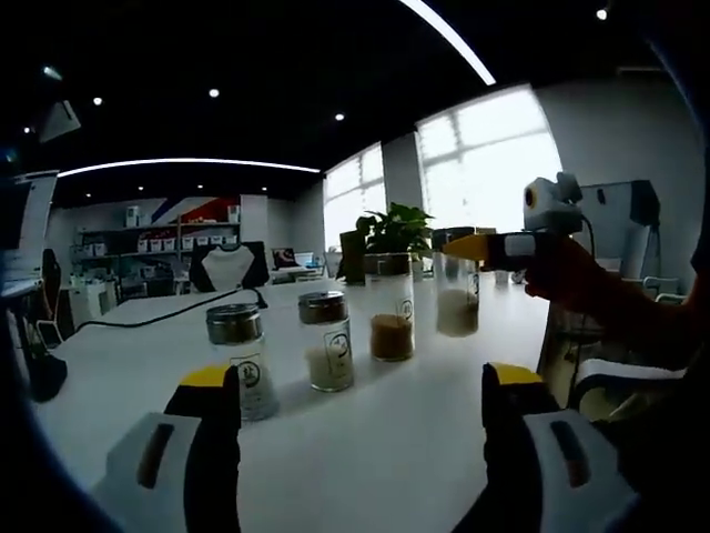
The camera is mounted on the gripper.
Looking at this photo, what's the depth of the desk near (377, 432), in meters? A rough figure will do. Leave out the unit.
0.13

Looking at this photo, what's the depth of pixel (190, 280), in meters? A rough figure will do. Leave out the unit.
1.00

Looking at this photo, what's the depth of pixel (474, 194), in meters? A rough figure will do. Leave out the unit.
2.26

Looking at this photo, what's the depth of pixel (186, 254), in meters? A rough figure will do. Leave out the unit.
3.69

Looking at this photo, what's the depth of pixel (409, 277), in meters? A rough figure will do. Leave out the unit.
0.25

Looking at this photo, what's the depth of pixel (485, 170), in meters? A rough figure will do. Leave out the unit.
2.12

